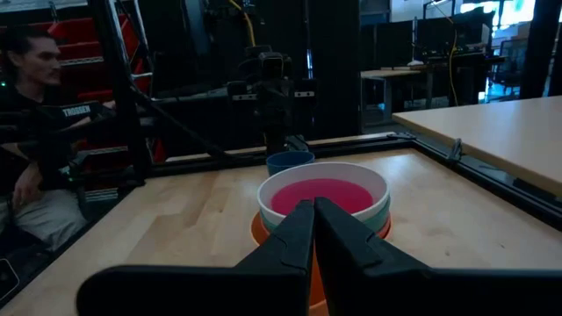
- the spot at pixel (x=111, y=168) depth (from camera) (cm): 81
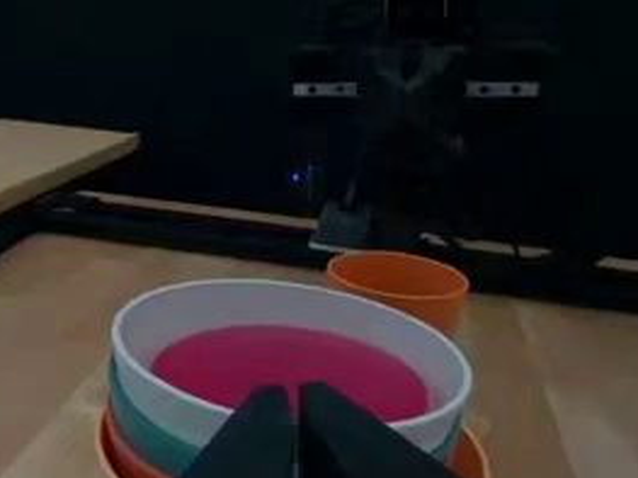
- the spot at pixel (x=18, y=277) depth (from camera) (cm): 65
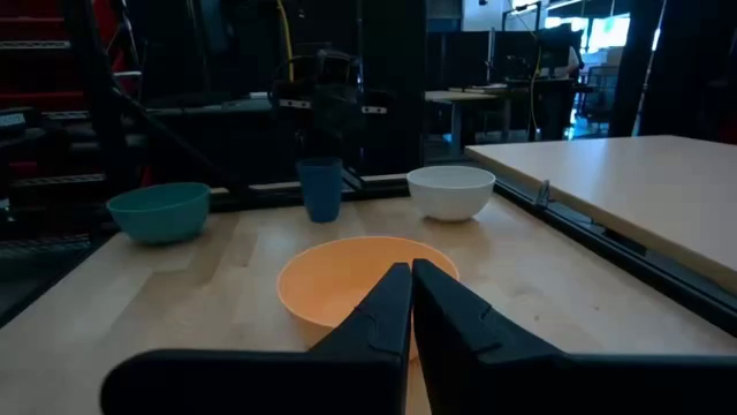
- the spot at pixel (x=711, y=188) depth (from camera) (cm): 72
